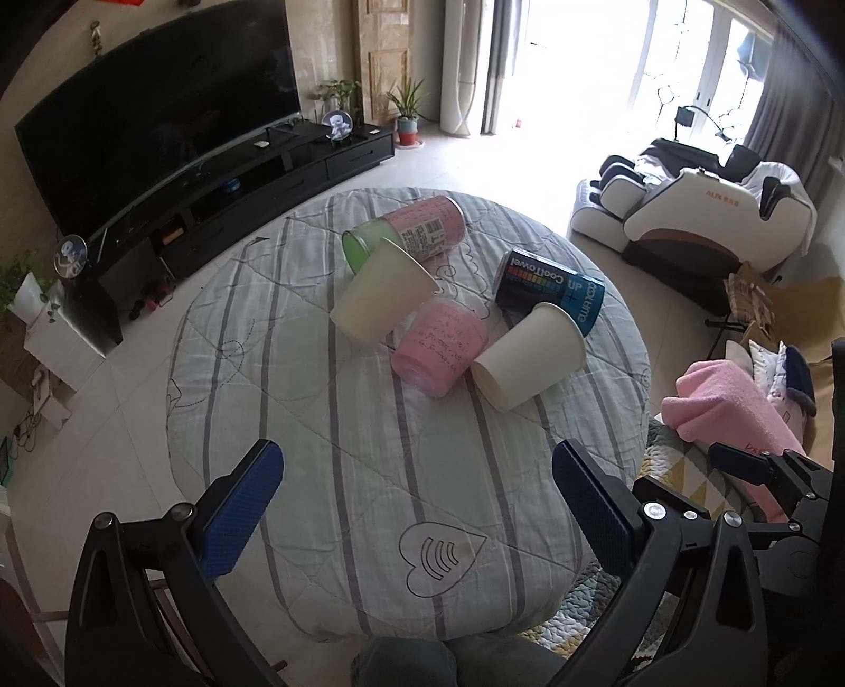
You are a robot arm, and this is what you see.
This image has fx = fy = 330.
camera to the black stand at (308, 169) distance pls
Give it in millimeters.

Approximately 1529 millimeters

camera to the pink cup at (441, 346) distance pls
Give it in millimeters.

Approximately 262 millimeters

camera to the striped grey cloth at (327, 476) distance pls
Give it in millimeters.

Approximately 250 millimeters

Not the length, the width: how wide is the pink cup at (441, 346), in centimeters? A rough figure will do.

Approximately 6 centimeters

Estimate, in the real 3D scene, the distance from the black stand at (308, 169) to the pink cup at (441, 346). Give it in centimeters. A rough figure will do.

Approximately 171 centimeters

